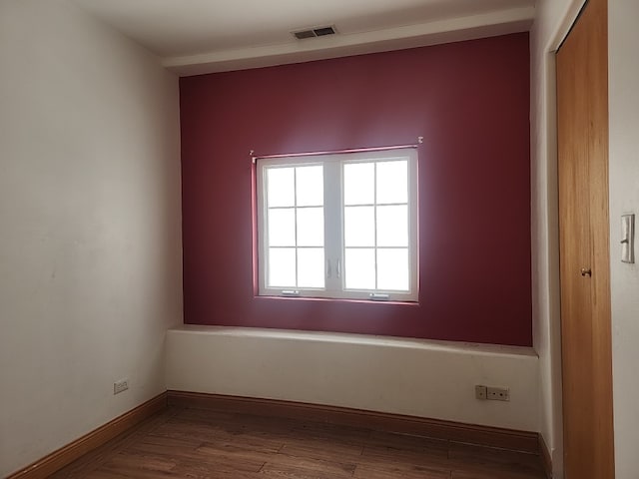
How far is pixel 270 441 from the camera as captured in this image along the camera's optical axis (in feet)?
8.75

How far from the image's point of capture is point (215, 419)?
9.82 feet

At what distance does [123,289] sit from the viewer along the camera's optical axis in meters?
2.85

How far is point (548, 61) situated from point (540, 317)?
4.55 feet

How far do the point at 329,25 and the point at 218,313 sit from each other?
2254 millimetres

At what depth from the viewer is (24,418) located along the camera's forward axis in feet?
7.11

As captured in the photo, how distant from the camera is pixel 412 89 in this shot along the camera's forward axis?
289 centimetres

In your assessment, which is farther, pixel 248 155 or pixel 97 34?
pixel 248 155

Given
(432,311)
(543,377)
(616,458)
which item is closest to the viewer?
(616,458)

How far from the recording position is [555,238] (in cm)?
216

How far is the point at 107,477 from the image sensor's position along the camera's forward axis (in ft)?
7.51

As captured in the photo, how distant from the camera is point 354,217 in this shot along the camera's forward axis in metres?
3.10

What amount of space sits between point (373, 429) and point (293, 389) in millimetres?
607

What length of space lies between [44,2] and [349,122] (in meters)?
1.92

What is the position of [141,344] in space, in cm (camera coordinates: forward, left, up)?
(301, 127, -75)

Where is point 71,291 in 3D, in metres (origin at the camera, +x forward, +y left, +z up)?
(2.46, 1.44, -0.31)

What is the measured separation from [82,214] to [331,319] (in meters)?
1.77

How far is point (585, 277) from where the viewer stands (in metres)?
1.66

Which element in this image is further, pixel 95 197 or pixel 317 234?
pixel 317 234

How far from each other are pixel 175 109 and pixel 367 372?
2.50 meters

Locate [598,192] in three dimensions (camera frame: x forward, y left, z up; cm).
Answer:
(146, -97, 16)

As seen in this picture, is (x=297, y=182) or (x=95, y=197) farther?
(x=297, y=182)

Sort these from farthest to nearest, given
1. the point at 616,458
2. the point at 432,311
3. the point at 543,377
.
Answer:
the point at 432,311
the point at 543,377
the point at 616,458
